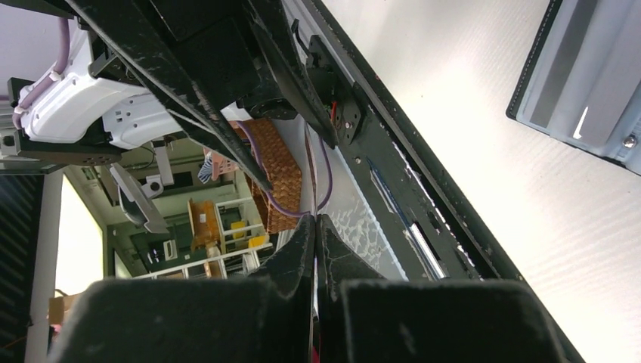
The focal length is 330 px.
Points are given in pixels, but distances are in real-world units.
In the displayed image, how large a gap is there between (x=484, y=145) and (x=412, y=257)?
0.597ft

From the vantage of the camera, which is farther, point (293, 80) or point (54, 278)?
point (54, 278)

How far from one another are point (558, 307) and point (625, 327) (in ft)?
0.14

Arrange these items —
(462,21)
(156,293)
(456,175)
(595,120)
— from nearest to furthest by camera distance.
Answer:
(156,293), (595,120), (462,21), (456,175)

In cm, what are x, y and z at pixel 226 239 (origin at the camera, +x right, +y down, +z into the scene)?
(-125.2, 76.6, 442.2)

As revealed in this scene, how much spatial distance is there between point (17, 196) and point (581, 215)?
174.46 inches

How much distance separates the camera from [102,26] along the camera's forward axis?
13.5 centimetres

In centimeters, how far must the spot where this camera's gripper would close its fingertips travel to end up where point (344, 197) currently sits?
41.9

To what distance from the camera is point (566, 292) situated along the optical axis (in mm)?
242

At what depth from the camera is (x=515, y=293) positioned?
33mm

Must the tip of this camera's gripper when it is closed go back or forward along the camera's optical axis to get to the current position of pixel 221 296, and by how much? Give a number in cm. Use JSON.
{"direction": "back", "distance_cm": 11.7}

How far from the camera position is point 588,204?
0.22 m

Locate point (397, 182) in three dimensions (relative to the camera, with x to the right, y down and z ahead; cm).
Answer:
(10.0, 0.0, 41.2)

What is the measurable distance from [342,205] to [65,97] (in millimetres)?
410

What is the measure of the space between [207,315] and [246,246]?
174.29 inches

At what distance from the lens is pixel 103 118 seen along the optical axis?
42.1cm

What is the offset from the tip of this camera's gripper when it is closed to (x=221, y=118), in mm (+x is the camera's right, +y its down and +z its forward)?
(-46, -48, 10)

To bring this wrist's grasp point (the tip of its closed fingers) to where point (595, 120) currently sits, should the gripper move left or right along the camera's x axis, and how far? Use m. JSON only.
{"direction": "right", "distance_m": 0.168}

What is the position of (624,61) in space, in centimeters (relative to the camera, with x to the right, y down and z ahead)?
(16.8, -6.6, 17.8)

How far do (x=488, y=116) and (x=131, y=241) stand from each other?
16.058 ft

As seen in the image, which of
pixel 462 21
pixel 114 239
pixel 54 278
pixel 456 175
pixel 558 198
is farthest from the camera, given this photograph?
pixel 114 239

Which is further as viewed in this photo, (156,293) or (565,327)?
(565,327)

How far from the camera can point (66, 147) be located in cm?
40.0

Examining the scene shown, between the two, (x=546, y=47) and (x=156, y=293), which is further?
(x=546, y=47)

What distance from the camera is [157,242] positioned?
440.0 cm

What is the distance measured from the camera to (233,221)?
4833mm

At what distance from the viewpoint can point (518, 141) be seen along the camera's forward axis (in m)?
0.25
